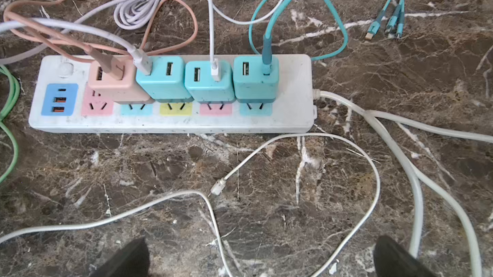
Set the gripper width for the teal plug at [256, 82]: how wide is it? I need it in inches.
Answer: around 1.6 inches
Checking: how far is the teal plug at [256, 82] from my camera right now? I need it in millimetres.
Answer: around 195 millimetres
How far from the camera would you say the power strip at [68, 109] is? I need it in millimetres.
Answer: around 241 millimetres
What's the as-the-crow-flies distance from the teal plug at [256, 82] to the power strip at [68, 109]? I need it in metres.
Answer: around 0.206 metres
